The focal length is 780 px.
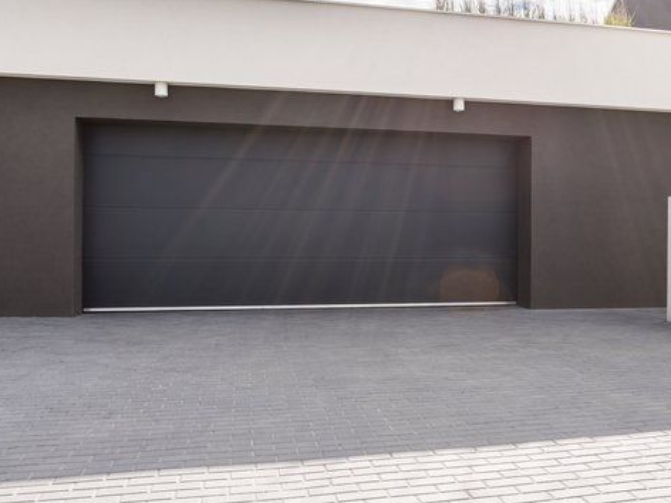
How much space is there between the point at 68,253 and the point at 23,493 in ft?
25.2

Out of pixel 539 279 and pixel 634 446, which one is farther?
pixel 539 279

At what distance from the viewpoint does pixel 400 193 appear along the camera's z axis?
473 inches

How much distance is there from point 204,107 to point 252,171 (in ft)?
3.76

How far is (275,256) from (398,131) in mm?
2634

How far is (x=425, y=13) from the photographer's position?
11.3 meters

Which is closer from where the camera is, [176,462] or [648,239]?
[176,462]

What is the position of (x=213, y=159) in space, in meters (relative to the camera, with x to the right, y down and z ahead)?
(-1.70, -1.34, 11.89)

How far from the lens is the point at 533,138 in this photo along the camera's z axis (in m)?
11.6

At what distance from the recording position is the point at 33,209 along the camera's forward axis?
11.2m

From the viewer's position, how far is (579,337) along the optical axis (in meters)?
8.57

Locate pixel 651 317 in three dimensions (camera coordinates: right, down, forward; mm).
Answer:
(4472, 942, 10481)

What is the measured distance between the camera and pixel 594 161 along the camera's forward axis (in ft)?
38.2

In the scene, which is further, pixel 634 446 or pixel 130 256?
pixel 130 256

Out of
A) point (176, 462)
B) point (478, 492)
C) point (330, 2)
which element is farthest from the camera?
point (330, 2)

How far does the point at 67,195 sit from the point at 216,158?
79.8 inches

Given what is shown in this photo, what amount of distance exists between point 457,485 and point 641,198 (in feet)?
30.4

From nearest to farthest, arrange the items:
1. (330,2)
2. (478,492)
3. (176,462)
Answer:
(478,492), (176,462), (330,2)

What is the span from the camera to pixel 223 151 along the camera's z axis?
468 inches

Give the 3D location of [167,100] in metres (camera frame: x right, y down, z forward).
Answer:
(-2.26, -2.10, 11.39)

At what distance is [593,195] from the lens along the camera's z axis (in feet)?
38.2

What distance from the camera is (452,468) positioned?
392 cm

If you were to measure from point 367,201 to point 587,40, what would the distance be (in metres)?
4.16
